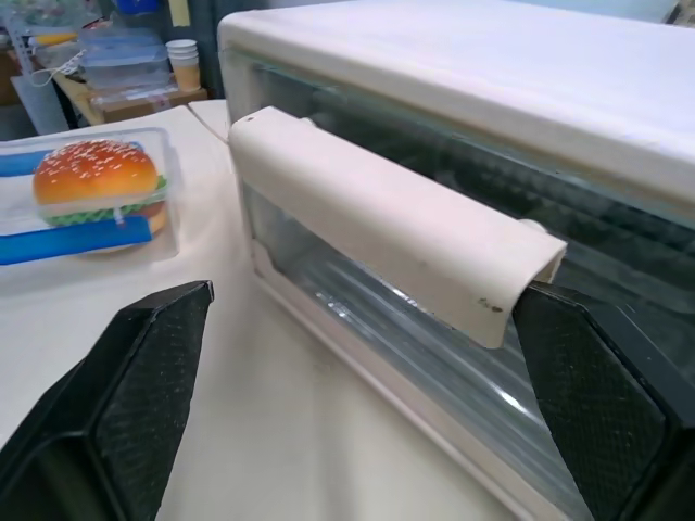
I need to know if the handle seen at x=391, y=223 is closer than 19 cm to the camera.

Yes

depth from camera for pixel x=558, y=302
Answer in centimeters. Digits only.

8

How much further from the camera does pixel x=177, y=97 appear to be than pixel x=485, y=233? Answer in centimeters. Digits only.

90

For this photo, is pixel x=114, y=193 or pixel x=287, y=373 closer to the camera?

pixel x=287, y=373

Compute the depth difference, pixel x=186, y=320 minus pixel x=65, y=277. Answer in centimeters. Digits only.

-25

